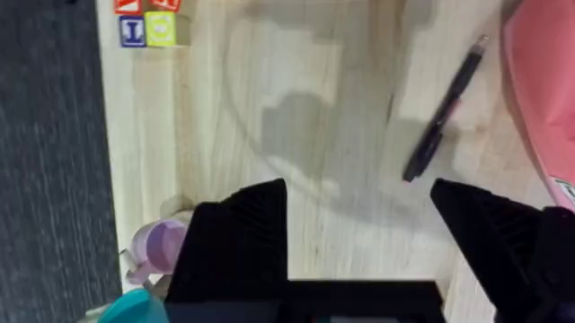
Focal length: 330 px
Input: Out of point [35, 53] and point [452, 148], which one is the farther away?
Output: Point [35, 53].
Input: Out of point [84, 301] and point [320, 158], which one is the farther away?
Output: Point [84, 301].
Input: Out of point [157, 94] and point [69, 263], which one is the farther away?
Output: Point [69, 263].
Input: does the lilac cup at [160, 249] exceed 730 mm in distance from the camera
Write 1 for yes and 0 for no.
Output: 0
Input: Quick sanity check: point [400, 268] more than 200 mm out from the camera? Write 1 for yes and 0 for no.
Output: 1
